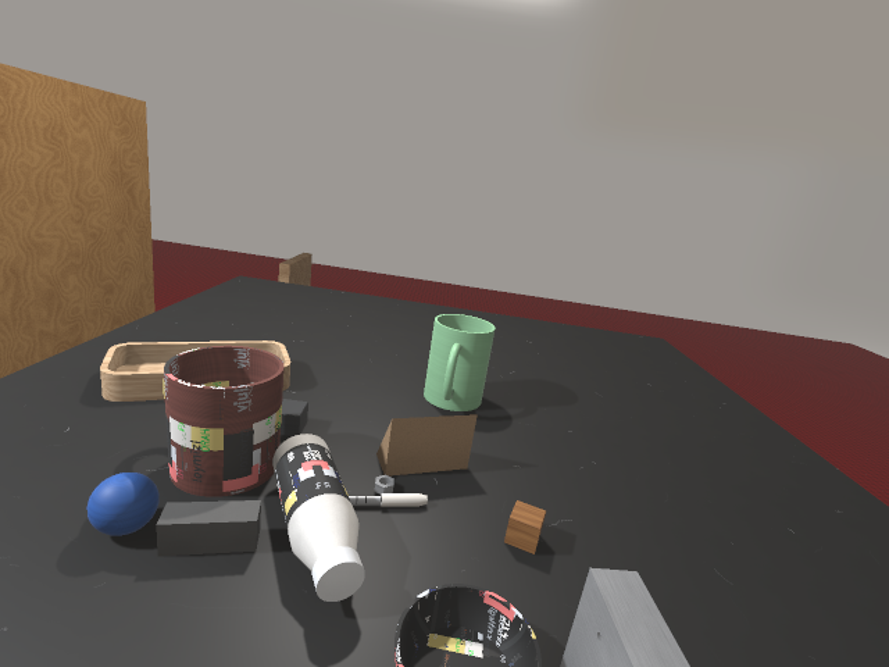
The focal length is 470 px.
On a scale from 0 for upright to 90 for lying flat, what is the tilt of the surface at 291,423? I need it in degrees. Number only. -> 1
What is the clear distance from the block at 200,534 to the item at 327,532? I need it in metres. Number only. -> 0.014
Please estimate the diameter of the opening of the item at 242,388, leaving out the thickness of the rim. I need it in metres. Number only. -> 0.082
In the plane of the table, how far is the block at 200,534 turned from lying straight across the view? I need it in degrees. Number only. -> 13
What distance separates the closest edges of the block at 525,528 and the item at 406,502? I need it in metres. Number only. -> 0.070
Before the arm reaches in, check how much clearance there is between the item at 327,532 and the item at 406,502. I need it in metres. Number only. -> 0.009
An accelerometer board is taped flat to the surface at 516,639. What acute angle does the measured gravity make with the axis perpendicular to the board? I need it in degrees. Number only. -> 68
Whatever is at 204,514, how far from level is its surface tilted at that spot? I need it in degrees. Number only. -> 0
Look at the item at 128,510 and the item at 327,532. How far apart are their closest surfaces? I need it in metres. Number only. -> 0.080
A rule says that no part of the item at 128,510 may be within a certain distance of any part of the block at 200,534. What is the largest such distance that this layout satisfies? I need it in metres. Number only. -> 0.009
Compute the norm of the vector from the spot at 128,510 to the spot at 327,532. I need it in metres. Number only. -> 0.134
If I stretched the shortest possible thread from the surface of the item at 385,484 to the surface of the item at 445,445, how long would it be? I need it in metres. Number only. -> 0.010
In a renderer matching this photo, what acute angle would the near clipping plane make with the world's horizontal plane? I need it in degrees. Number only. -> 72
